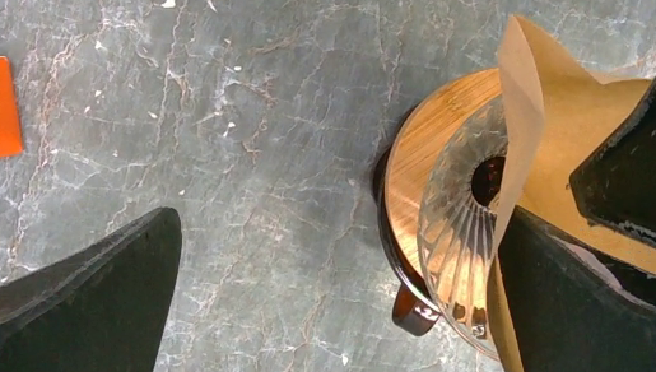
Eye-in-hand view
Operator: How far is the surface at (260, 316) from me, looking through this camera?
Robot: 32.6 centimetres from the camera.
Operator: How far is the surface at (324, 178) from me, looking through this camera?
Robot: 31.4 centimetres from the camera.
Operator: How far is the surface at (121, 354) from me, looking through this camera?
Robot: 11.2 centimetres from the camera.
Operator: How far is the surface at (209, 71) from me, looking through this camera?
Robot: 30.3 centimetres from the camera.
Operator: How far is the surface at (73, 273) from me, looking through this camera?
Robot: 10.0 centimetres from the camera.
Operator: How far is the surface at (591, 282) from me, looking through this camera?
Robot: 9.3 centimetres from the camera.
